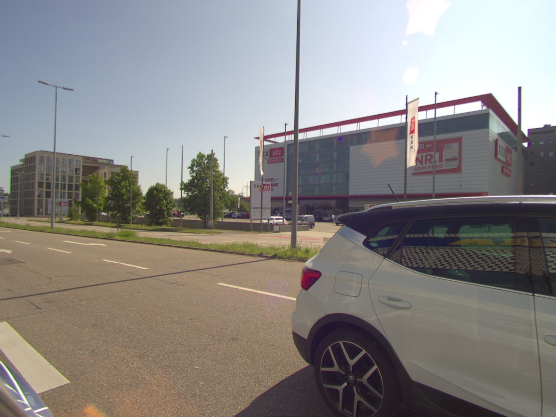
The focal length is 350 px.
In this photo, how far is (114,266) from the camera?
1003 centimetres

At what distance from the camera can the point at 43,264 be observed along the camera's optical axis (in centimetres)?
1047

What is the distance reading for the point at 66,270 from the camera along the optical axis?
9241mm

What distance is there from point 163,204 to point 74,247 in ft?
128

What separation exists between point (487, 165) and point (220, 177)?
6068cm

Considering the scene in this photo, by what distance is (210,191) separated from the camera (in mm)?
43202

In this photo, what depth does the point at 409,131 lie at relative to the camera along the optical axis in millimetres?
26860

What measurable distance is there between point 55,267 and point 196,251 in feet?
15.4

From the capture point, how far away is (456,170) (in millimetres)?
78808

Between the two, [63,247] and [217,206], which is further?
[217,206]

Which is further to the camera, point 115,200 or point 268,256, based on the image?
point 115,200

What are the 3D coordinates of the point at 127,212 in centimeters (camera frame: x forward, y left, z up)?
(6350, 2725, -64)

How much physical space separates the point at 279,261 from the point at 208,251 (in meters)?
3.98

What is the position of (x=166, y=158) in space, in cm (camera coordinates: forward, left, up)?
(6604, 2108, 913)

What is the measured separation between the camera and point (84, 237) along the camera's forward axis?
2206 centimetres

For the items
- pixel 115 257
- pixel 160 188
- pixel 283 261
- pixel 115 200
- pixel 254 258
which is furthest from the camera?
pixel 115 200

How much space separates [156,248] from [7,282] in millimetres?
6980

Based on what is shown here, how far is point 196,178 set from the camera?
1831 inches

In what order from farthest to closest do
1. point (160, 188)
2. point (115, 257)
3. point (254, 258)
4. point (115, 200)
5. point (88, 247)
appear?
point (115, 200)
point (160, 188)
point (88, 247)
point (115, 257)
point (254, 258)

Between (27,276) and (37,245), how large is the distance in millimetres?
10285

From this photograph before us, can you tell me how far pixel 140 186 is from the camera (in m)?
67.2

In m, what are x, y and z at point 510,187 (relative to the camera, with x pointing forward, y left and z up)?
(1.92, -1.31, 0.11)

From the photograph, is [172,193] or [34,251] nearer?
[34,251]
